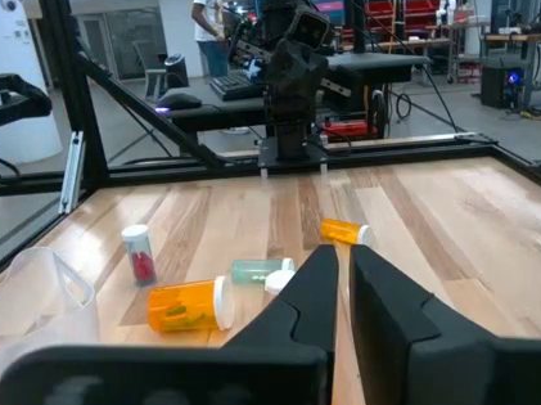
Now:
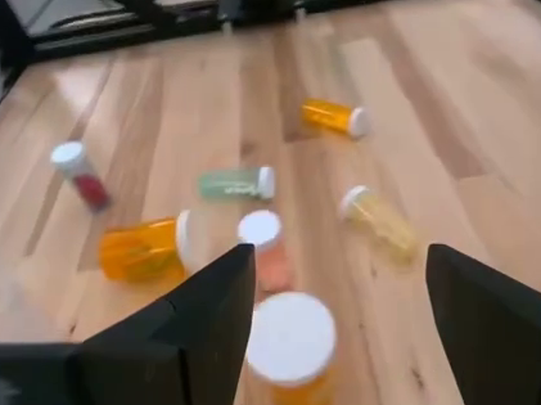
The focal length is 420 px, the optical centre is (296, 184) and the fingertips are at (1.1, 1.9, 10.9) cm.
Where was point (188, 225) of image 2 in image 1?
[223, 289]
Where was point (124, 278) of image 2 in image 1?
[161, 329]
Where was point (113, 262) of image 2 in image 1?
[155, 316]
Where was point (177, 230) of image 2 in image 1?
[215, 292]
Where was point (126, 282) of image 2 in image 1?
[163, 332]
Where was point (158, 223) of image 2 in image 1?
[200, 282]
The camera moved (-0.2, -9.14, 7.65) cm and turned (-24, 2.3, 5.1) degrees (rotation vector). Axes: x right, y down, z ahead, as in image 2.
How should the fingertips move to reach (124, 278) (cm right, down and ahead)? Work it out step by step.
Same point in image 1: (161, 329)
Lens distortion: small
Corrected for the turn = (161, 329) rotated by (24, -2.3, -5.1) degrees = (155, 160)
Parallax in y = 160 - 278 = -118 px
Pixels from centre = 160 - 184 = -24 px
Depth = (focal length * move down - pixels from centre * move ahead) / parallax = (420 * (-9.14) - (-24) * 7.65) / (-118) = (-3838.8 - (-183.6)) / (-118) = -3655.2 / (-118) = 31.0 cm
Right of the camera = (x - centre x) * depth / focal length = (124 - 296) * 31.0 / 420 = -12.7 cm
Down from the camera = (y - centre y) * depth / focal length = (278 - 184) * 31.0 / 420 = 6.9 cm
Offset = (right, down, depth) - fingertips = (-12.7, 6.9, 31.0) - (1.1, 1.9, 10.9) = (-13.8, 5.0, 20.1) cm
Would the fingertips close on that exact spot? no
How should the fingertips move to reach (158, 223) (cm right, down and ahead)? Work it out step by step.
Same point in image 1: (200, 282)
Lens distortion: small
Corrected for the turn = (200, 282) rotated by (24, -2.3, -5.1) degrees = (184, 113)
Parallax in y = 113 - 223 = -110 px
Pixels from centre = 113 - 184 = -71 px
Depth = (focal length * move down - pixels from centre * move ahead) / parallax = (420 * (-9.14) - (-71) * 7.65) / (-110) = (-3838.8 - (-543.15)) / (-110) = -3295.65 / (-110) = 30.0 cm
Right of the camera = (x - centre x) * depth / focal length = (158 - 296) * 30.0 / 420 = -9.9 cm
Down from the camera = (y - centre y) * depth / focal length = (223 - 184) * 30.0 / 420 = 2.8 cm
Offset = (right, down, depth) - fingertips = (-9.9, 2.8, 30.0) - (1.1, 1.9, 10.9) = (-11.0, 0.9, 19.1) cm
Would the fingertips close on that exact spot? no
